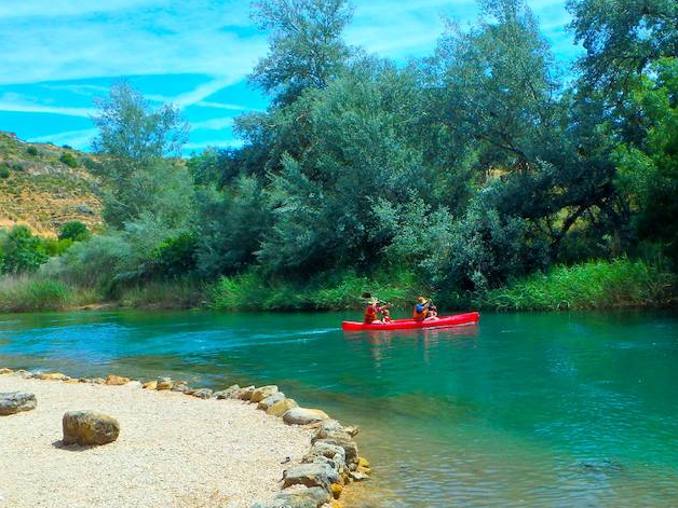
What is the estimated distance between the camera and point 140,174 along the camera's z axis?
4524cm

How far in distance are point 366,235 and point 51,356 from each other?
48.9 ft

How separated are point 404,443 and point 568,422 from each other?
2.41 meters

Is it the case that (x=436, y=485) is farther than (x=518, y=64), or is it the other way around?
(x=518, y=64)

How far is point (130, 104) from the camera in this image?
1841 inches

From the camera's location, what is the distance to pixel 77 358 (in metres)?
19.3

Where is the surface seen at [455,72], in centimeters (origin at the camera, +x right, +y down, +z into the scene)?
(461, -719, 2993)

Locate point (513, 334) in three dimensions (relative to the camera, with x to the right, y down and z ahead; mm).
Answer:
(4544, 2108, 19545)

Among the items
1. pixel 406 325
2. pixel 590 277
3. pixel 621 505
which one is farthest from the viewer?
pixel 590 277

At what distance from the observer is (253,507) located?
640cm

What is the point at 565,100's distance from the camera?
1125 inches

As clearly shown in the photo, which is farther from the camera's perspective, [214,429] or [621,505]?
[214,429]

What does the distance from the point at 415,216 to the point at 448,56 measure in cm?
690

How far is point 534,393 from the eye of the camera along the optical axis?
12.2m

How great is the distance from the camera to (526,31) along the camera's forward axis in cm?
2993

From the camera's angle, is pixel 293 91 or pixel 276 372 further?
pixel 293 91

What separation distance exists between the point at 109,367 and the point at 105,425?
9209mm

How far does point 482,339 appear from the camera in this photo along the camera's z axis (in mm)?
18997

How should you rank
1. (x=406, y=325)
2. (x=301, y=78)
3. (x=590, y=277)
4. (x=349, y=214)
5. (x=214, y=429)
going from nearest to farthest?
1. (x=214, y=429)
2. (x=406, y=325)
3. (x=590, y=277)
4. (x=349, y=214)
5. (x=301, y=78)

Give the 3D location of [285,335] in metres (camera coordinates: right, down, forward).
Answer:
(-1.57, 2.42, 22.34)

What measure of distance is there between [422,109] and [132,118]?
22134mm

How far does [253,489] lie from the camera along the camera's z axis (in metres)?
7.17

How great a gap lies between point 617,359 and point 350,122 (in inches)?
730
